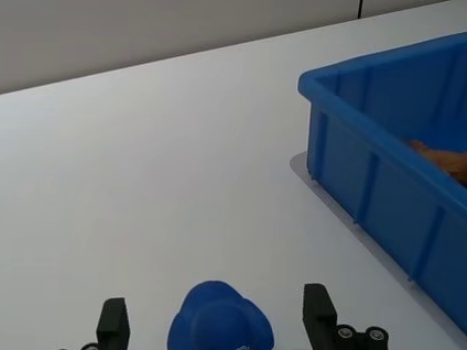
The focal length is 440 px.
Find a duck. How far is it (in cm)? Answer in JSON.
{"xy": [219, 337], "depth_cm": 16.0}
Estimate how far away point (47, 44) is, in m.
0.425
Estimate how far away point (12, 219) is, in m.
0.282
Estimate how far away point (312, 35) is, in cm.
50.9
